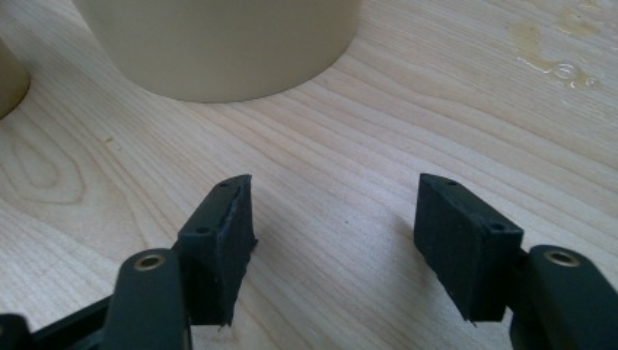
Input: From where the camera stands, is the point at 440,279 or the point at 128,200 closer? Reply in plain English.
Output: Of the point at 128,200 and the point at 440,279, the one nearer the lens is the point at 440,279.
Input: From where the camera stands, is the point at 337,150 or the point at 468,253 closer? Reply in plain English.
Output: Of the point at 468,253 and the point at 337,150, the one nearer the lens is the point at 468,253.
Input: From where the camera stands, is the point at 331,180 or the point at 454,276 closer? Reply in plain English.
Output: Of the point at 454,276 and the point at 331,180, the one nearer the lens is the point at 454,276.
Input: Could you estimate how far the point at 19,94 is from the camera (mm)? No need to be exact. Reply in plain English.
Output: The point at 19,94 sits 139 mm from the camera.
